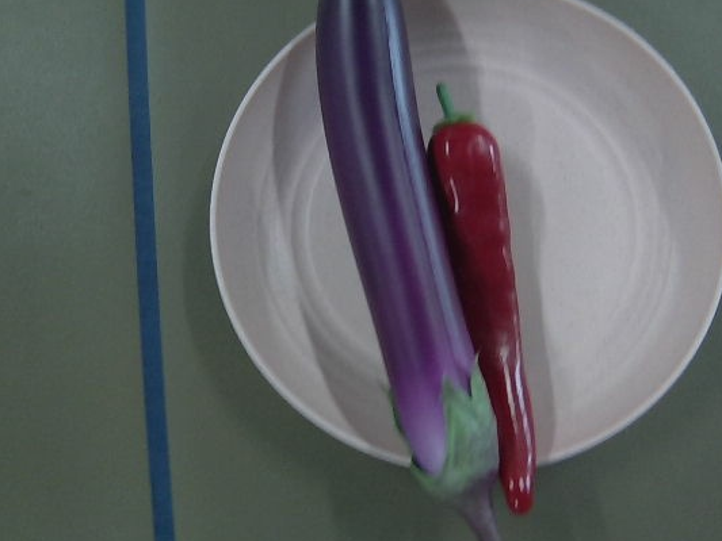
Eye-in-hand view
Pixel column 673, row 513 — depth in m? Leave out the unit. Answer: 0.297
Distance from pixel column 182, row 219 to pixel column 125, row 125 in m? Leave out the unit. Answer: 0.059
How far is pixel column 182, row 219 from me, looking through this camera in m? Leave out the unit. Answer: 0.326
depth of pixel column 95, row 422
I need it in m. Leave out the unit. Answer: 0.322
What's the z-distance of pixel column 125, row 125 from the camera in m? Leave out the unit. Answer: 0.334
